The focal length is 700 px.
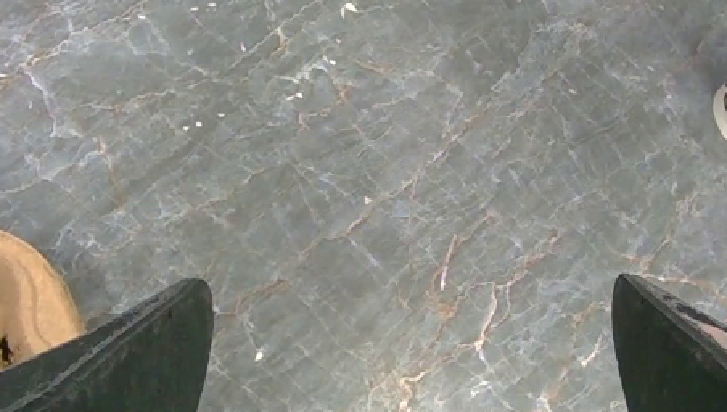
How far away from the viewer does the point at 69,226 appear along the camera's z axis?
365 mm

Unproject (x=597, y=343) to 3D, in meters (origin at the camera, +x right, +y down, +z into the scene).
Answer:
(0.143, 0.084, 0.413)

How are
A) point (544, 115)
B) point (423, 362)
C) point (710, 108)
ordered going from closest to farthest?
point (423, 362) → point (544, 115) → point (710, 108)

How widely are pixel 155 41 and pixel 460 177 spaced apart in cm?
19.5

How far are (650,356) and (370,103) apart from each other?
0.323 meters

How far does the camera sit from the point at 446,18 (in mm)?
458

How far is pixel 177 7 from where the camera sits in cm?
41.5

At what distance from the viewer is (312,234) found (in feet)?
1.288

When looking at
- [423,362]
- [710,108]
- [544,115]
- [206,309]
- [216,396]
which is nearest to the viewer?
[206,309]

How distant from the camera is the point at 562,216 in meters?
0.434

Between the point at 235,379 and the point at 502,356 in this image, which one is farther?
the point at 502,356

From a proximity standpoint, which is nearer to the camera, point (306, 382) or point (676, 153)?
point (306, 382)

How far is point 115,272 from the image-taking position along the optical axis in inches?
14.28

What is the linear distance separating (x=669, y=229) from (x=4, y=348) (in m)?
0.389

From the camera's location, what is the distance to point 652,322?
0.118 meters

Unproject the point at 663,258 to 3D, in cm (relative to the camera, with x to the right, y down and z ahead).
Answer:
(19.8, 3.4, 44.2)

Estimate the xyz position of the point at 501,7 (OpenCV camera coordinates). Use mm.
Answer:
(95, -137, 472)

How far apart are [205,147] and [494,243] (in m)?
0.177

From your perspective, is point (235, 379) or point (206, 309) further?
point (235, 379)

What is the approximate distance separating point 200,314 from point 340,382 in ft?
0.787

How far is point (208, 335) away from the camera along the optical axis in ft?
0.492

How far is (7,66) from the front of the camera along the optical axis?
0.381 meters

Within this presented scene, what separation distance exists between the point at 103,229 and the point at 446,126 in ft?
0.676
